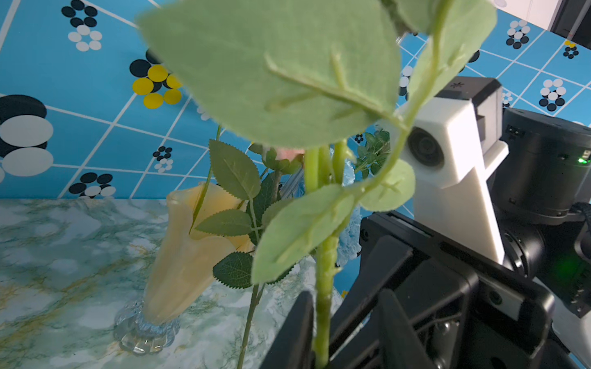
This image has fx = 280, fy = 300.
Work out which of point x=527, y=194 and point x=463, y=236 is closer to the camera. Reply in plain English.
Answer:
point x=463, y=236
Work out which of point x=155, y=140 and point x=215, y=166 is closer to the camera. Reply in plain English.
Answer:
point x=215, y=166
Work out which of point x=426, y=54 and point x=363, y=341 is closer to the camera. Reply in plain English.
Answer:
point x=426, y=54
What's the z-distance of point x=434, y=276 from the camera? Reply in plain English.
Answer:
I'd say 120 mm.
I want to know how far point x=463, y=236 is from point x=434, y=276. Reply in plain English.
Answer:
~29 mm
